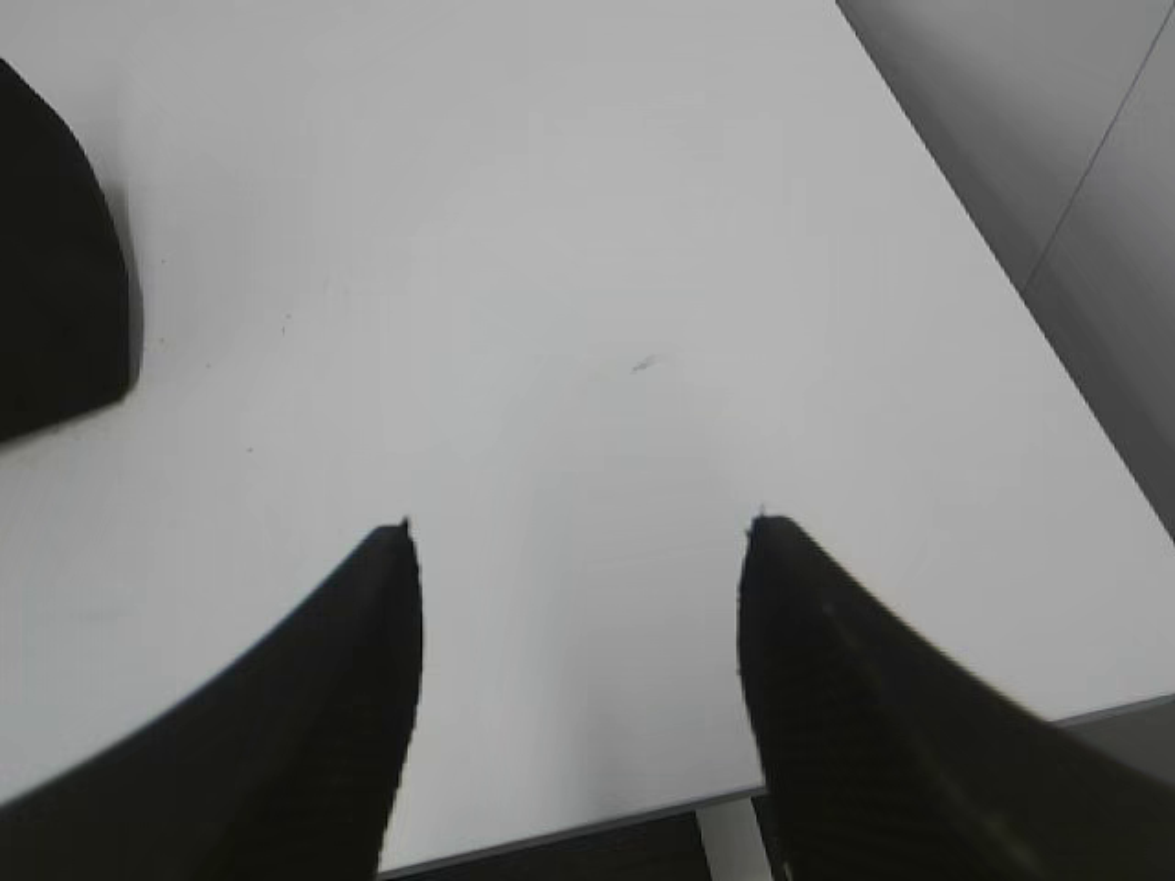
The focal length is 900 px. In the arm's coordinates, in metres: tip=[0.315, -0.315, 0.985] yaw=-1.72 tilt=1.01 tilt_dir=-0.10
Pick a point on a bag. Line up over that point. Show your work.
Bag: at (55, 276)
Going straight down, the gripper lands at: (626, 834)
Gap right in the picture ~ -0.216 m
Gap up in the picture ~ 0.199 m
Picture right, in the arm's axes = (cos(yaw), sin(yaw)) = (cos(-1.72), sin(-1.72)) = (-0.149, -0.989)
Picture up, in the arm's axes = (-sin(yaw), cos(yaw)) = (0.989, -0.149)
Move = gap right * picture right + gap up * picture up = -0.216 * (-0.149, -0.989) + 0.199 * (0.989, -0.149) = (0.229, 0.184) m
Goal = tip + move = (0.315, -0.315) + (0.229, 0.184) = (0.544, -0.131) m
Length of the move = sqrt(0.229**2 + 0.184**2) = 0.294 m
Lined up before moving (within 0.02 m)? 0.294 >= 0.02, so no
